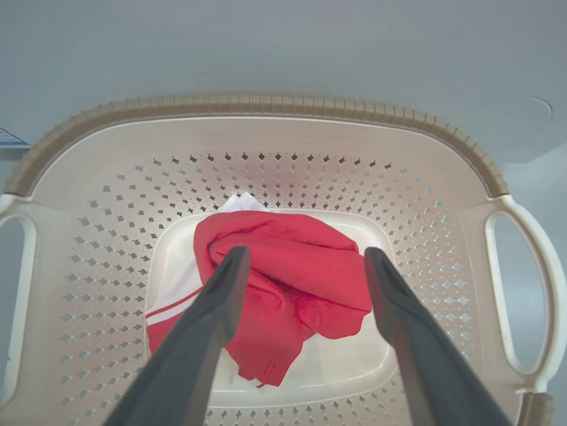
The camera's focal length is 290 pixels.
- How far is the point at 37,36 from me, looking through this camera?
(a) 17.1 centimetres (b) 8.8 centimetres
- a
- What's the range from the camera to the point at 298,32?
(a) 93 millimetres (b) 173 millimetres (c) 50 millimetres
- b
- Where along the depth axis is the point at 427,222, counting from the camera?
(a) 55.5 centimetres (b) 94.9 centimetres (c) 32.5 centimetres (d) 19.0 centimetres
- d
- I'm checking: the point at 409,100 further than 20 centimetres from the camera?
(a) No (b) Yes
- b
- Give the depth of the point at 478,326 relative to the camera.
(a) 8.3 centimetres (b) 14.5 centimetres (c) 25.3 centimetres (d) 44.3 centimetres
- b
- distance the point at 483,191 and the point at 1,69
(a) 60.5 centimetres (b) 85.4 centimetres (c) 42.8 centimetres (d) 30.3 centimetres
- d
